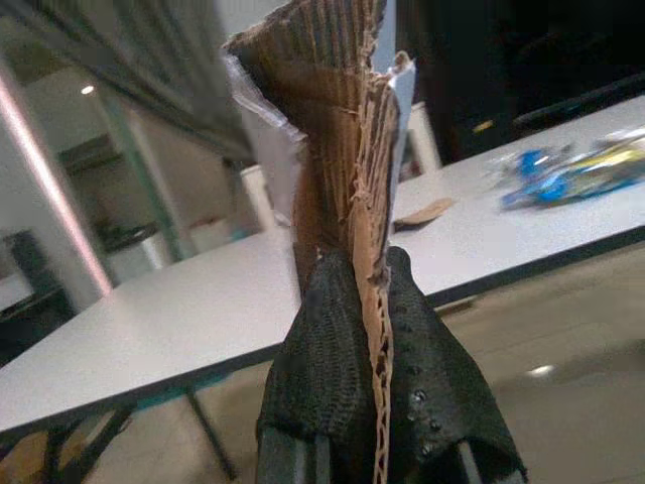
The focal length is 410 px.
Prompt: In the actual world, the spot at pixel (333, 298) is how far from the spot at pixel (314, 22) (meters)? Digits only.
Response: 0.063

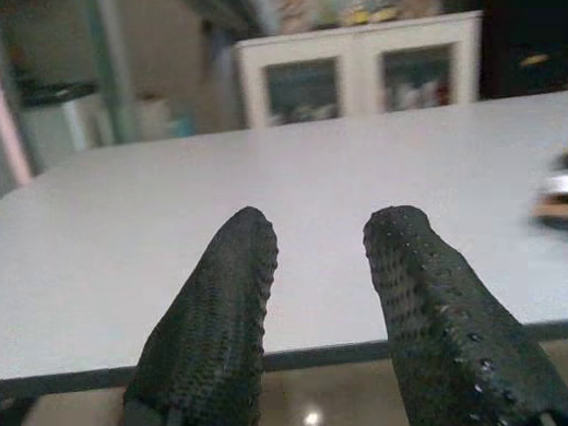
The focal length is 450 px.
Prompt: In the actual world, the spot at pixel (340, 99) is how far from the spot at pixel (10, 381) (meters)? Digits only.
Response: 1.177

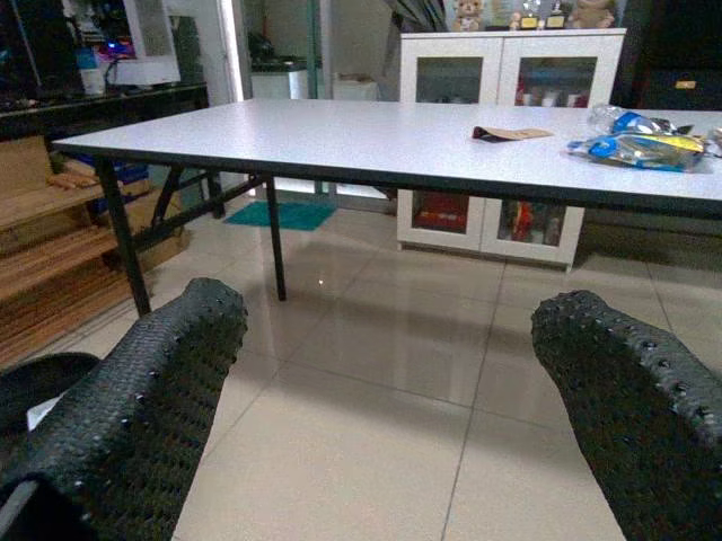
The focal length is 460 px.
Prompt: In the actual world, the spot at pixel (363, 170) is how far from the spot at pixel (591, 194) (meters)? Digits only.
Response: 0.291

